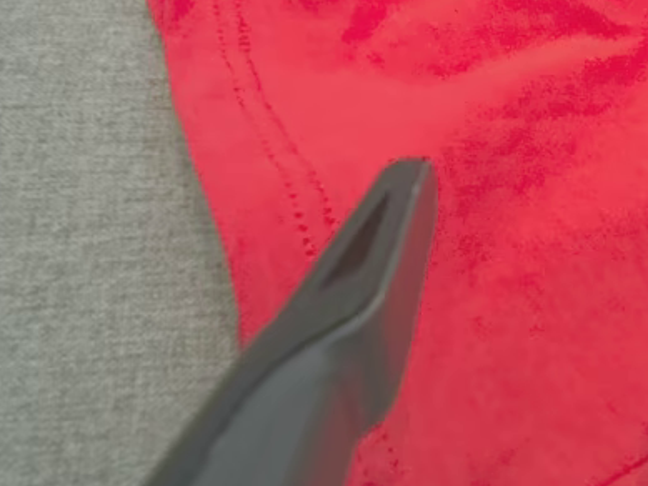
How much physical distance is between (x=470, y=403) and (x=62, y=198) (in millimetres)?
87

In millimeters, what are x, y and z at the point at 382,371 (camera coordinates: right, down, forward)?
(6, 13, 87)

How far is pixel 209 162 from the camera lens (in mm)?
172

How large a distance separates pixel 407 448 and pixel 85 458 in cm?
5.0

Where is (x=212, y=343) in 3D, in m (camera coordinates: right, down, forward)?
(-0.018, 0.017, 0.156)

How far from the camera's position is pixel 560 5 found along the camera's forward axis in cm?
19.4

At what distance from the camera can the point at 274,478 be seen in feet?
0.237

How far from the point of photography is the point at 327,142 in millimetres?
175

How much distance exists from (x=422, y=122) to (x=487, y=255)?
0.113 feet

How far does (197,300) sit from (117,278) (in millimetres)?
15

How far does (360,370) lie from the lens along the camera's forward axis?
3.27 inches

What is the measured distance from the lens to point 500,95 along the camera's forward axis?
17.8cm

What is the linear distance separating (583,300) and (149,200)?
87 mm

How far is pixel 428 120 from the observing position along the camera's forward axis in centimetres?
17.7

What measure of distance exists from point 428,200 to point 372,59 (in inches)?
3.89

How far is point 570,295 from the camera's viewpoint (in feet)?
0.514

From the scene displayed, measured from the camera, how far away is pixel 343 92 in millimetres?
184

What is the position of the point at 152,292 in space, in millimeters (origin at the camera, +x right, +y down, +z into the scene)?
(-29, 8, 162)
